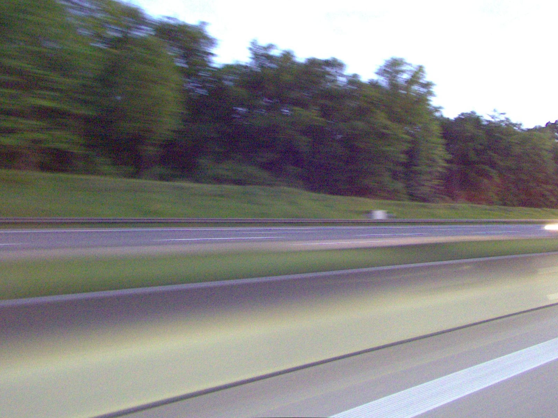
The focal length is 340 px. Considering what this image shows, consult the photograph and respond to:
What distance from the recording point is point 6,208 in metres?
23.7

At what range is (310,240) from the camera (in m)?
17.2

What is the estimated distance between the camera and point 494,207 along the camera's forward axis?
56079 millimetres

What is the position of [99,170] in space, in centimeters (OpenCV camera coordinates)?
(-1953, -407, 3860)

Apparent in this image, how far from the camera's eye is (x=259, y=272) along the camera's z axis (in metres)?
3.54

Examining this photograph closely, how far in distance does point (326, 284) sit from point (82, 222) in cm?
2534

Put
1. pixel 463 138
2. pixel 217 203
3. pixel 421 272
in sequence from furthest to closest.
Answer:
pixel 463 138
pixel 217 203
pixel 421 272

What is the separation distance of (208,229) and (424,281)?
2197cm

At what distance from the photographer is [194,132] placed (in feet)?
142

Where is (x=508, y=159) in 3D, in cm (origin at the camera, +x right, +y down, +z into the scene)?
(4618, -967, 6691)

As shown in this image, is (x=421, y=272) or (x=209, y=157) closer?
(x=421, y=272)

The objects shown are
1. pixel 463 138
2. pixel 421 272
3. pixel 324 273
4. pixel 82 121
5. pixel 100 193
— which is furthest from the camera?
pixel 463 138

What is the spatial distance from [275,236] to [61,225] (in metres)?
14.8

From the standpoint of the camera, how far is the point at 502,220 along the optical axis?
1855 inches

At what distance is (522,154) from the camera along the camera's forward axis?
225 ft

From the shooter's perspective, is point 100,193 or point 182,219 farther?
point 100,193

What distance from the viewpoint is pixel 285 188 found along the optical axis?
127 ft

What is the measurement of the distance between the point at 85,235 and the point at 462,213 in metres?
48.1

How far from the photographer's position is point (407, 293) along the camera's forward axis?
417 centimetres

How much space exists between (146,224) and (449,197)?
63.9m

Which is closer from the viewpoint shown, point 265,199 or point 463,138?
point 265,199

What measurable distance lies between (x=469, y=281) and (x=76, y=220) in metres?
25.4

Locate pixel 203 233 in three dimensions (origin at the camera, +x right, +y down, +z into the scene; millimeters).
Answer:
(-4578, 1425, 21170)
